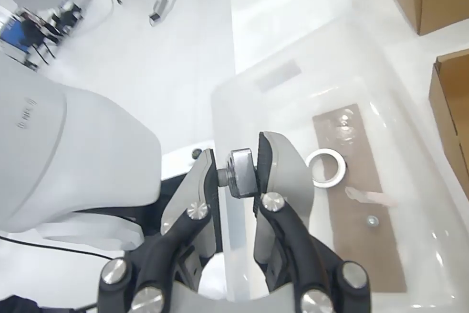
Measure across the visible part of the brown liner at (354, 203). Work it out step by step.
True span ~ 21.5 cm
Edges: (330, 111), (377, 291)
Span in pixels = sqrt((377 - 330)**2 + (291 - 111)**2) = 186 px
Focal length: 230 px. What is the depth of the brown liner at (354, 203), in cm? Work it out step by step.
Distance = focal length * true span / span in pixels = 230 * 21.5 / 186 = 26.6 cm
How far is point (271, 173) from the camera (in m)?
0.103
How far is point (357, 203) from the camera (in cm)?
26.0
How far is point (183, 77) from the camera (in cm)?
180.6
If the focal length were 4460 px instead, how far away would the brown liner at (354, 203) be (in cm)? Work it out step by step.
Distance = focal length * true span / span in pixels = 4460 * 21.5 / 186 = 515.5 cm
